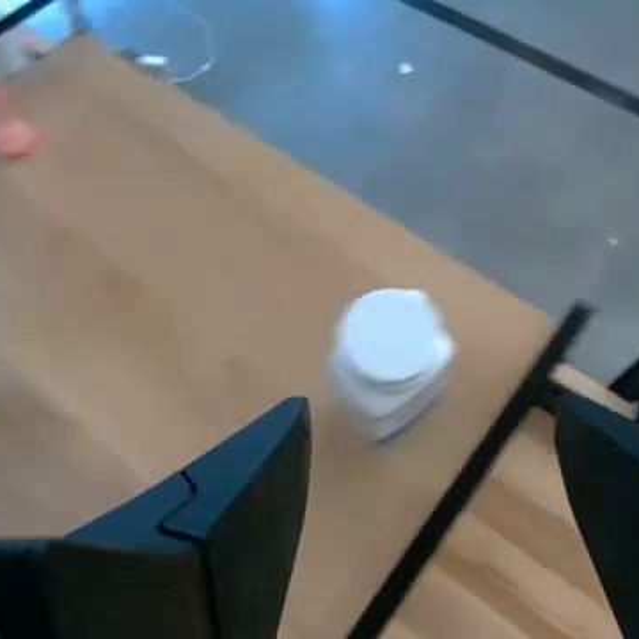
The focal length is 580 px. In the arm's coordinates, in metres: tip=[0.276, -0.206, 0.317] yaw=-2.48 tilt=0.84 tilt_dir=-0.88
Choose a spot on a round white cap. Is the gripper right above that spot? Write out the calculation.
Round white cap: pixel (389, 329)
Going straight down, the gripper lands at: (421, 531)
Gap right in the image ~ -0.013 m
Gap up in the image ~ 0.066 m
Image right, in the arm's axes = (cos(yaw), sin(yaw)) = (cos(-2.48), sin(-2.48)) = (-0.789, -0.614)
Image up, in the arm's axes = (-sin(yaw), cos(yaw)) = (0.614, -0.789)
Move = gap right * image right + gap up * image up = -0.013 * (-0.789, -0.614) + 0.066 * (0.614, -0.789) = (0.051, -0.044) m
Goal = tip + move = (0.276, -0.206) + (0.051, -0.044) = (0.327, -0.250) m
Length of the move = sqrt(0.051**2 + (-0.044)**2) = 0.067 m
Lined up (within 0.02 m)? 0.067 >= 0.02, so no
